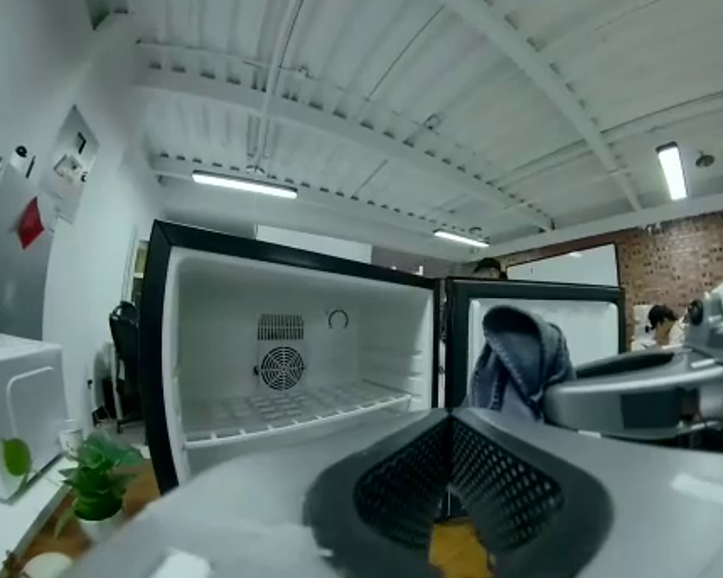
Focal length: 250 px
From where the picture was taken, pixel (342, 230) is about 3.99 m away.
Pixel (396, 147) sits 2.37 m from the camera.
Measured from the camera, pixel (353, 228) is 4.02 m away.
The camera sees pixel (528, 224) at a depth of 3.57 m.
